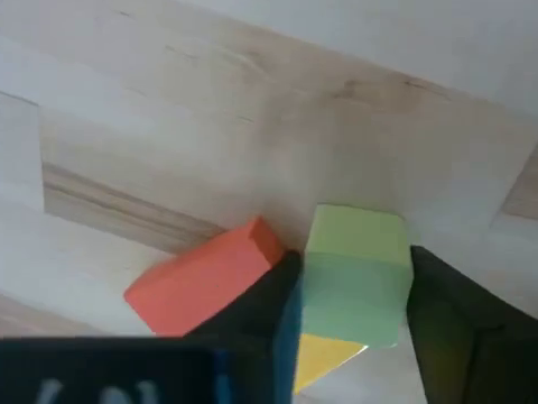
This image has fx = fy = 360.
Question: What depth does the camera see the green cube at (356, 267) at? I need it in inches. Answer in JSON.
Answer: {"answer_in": 4}

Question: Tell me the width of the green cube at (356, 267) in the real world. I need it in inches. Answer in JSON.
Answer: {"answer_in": 1}

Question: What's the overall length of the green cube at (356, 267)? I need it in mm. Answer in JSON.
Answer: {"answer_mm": 41}

